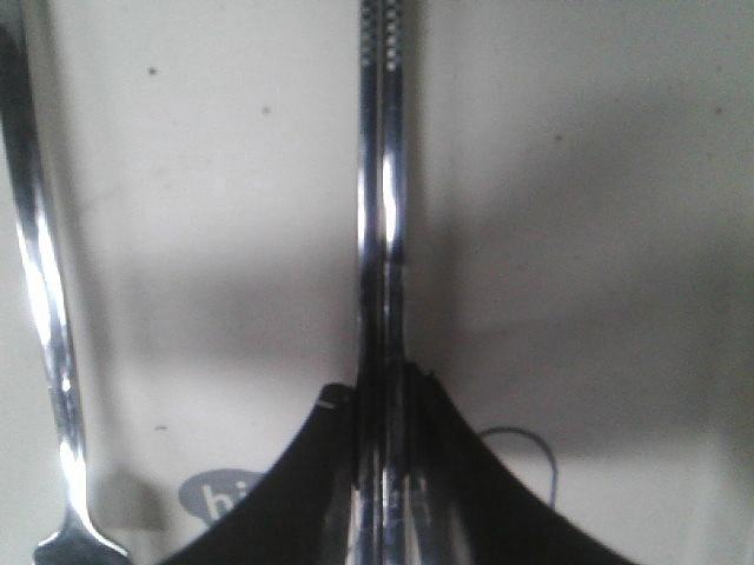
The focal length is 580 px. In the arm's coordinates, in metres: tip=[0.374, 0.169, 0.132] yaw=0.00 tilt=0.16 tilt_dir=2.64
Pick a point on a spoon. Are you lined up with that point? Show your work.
Spoon: pixel (77, 544)
Going straight down, the gripper lands at: (390, 417)
Offset right in the picture ≈ -0.070 m
Offset up in the picture ≈ -0.031 m
Picture right, in the arm's axes = (cos(yaw), sin(yaw)) = (cos(0.00), sin(0.00)) = (1.000, 0.000)
Picture up, in the arm's axes = (-sin(yaw), cos(yaw)) = (0.000, 1.000)
Move = offset right · picture right + offset up · picture up = -0.070 · (1.000, 0.000) + (-0.031) · (0.000, 1.000) = (-0.070, -0.031) m
Target = tip + move = (0.374, 0.169) + (-0.070, -0.031) = (0.304, 0.138) m
Length of the move = √((-0.070)² + (-0.031)²) = 0.077 m
Lined up (within 0.02 m)? 0.077 ≥ 0.02, so no
